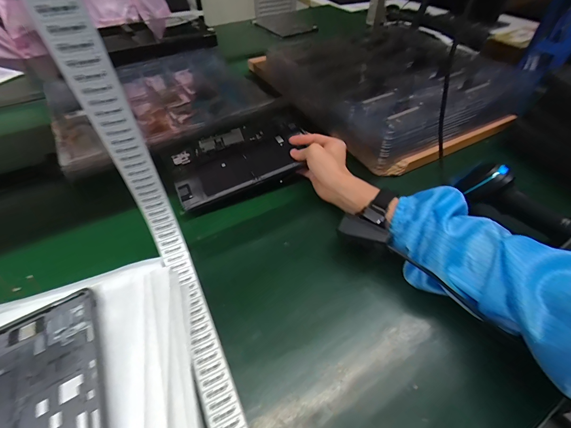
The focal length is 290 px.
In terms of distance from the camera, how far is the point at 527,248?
0.314 metres

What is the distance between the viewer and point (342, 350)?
1.104ft

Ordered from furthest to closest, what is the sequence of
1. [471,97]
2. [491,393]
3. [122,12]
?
1. [122,12]
2. [471,97]
3. [491,393]

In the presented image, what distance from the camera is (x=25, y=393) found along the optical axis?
214mm

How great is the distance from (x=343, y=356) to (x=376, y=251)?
0.138 m

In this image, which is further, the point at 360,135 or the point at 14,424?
the point at 360,135

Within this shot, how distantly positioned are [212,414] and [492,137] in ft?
2.314

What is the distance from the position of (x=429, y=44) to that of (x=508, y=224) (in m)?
0.477

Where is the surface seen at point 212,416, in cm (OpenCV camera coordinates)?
(-7.3, 20.3, 29.3)

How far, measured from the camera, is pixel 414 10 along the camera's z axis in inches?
42.32

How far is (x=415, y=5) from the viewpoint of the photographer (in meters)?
1.073

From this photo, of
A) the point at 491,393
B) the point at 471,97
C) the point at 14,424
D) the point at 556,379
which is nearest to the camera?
the point at 14,424

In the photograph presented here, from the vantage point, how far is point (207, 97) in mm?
712

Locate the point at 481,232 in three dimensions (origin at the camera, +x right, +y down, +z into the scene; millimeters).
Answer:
(229, 22, 342)

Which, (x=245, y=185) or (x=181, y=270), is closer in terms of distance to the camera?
(x=181, y=270)

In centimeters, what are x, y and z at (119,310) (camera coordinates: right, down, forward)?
(-14.1, 8.2, 24.8)

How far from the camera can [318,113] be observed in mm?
619

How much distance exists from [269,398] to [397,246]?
23.2 centimetres

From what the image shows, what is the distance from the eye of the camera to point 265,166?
19.99 inches

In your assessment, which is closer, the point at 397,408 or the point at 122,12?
the point at 397,408

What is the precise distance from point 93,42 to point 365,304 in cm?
37.6

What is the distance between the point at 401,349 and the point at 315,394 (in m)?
0.113

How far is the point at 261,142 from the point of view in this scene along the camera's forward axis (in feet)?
1.807
